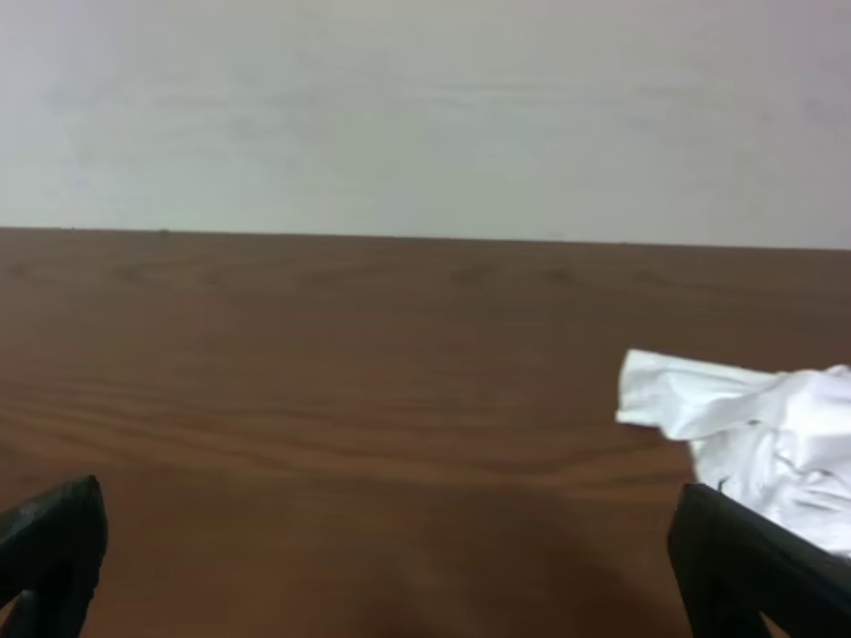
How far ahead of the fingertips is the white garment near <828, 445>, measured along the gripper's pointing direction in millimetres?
About 173 millimeters, forward only.
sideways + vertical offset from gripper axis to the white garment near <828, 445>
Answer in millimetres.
It's 229 millimeters to the right and 114 millimeters down.
